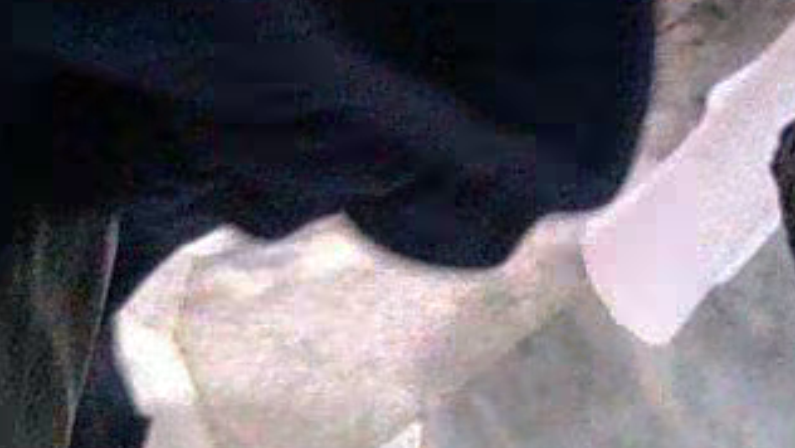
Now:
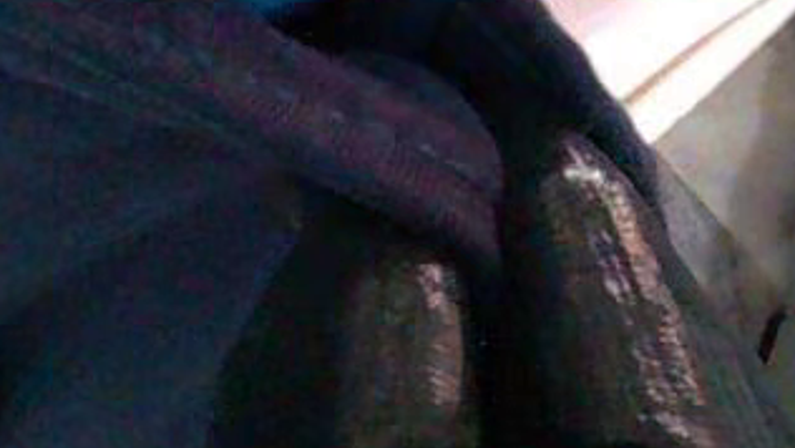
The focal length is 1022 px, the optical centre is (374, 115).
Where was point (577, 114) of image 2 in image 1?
on the gripper
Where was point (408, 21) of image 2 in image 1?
moved
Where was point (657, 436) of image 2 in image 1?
on the gripper
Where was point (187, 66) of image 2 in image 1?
moved
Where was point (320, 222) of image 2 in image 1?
on the gripper
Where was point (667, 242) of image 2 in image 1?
on the gripper
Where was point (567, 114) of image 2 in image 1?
on the gripper
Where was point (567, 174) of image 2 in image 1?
on the gripper
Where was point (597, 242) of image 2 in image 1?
on the gripper
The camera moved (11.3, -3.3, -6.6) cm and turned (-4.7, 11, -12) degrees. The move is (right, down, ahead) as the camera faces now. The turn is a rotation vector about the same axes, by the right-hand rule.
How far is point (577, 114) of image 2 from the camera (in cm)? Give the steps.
In image 1: it moves with the camera, so can't triangulate
Depth ≈ 8.3 cm
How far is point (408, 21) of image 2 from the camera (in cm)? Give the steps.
In image 1: it moved, so can't triangulate
Depth ≈ 8.7 cm
